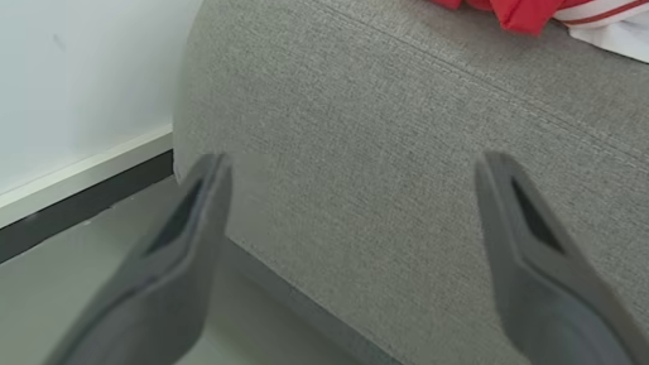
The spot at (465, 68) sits 36 centimeters from the camera.
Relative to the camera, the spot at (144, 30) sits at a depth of 59 centimeters.
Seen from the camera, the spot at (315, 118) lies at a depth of 41 centimeters.
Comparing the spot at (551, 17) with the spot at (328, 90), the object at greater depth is the spot at (328, 90).
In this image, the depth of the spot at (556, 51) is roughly 36 centimeters.
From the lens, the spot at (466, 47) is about 37 centimeters away.
